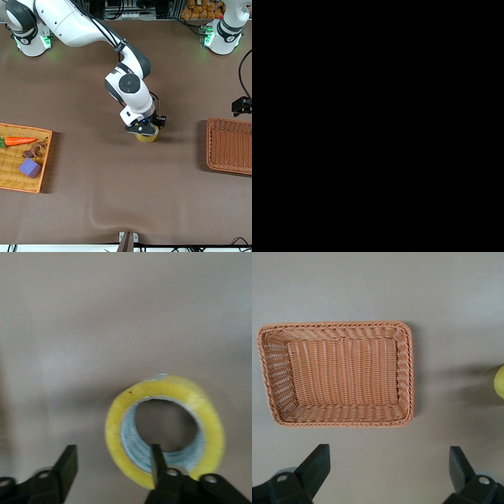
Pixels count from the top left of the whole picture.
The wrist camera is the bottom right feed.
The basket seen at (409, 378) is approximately 24.4 cm in width.
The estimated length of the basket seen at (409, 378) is 34.6 cm.
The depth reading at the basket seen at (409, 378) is 46.5 cm.
